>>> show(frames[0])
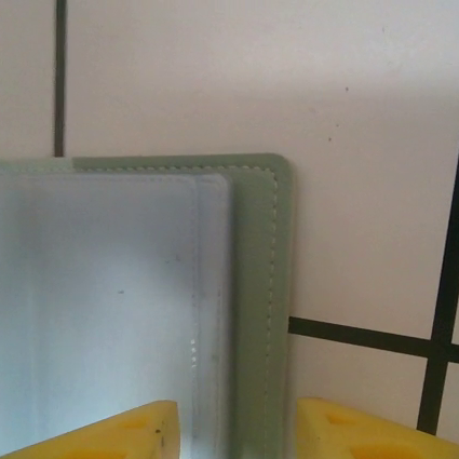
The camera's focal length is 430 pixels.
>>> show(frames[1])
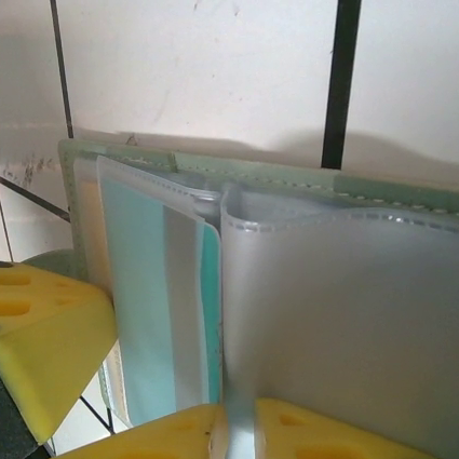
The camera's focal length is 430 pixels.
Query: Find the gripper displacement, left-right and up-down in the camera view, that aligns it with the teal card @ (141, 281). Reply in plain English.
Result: 2.5 cm to the left and 1.8 cm up, then it's aligned.
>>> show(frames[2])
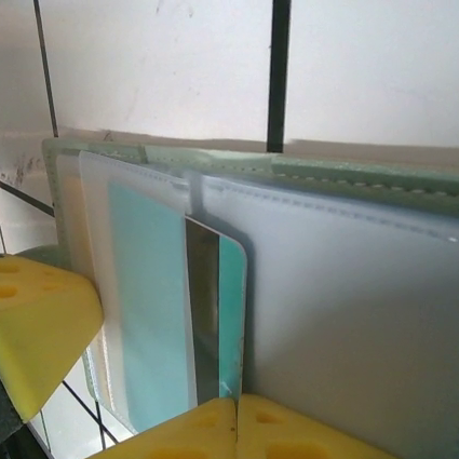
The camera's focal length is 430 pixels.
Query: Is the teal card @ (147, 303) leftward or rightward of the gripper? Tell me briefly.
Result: From what I can see, left.
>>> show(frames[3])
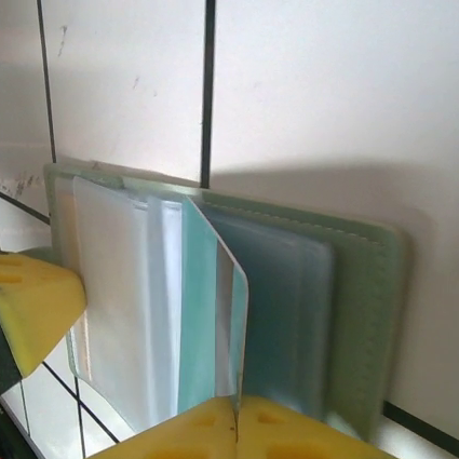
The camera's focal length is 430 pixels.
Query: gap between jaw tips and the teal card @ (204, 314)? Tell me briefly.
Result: The teal card @ (204, 314) is 3.5 cm away.
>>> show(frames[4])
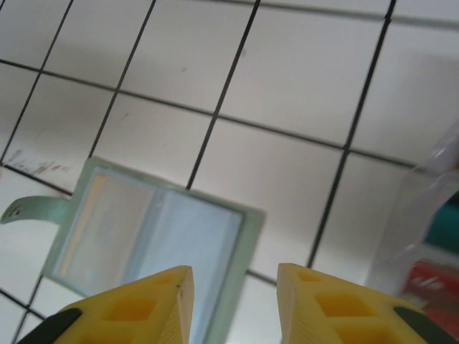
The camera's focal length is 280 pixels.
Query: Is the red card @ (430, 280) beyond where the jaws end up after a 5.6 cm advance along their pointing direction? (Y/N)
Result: N
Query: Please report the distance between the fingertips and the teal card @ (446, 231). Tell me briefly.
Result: About 10.0 cm.
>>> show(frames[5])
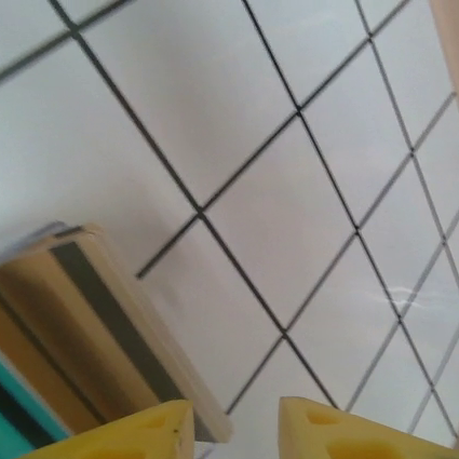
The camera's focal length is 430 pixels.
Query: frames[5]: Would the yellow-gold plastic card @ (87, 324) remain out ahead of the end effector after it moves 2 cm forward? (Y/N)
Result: Y
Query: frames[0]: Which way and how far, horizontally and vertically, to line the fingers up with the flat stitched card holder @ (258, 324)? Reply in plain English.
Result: 0.5 cm to the right and 1.6 cm up in the gripper's own frame.
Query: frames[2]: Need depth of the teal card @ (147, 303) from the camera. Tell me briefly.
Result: 11.5 cm, roughly.
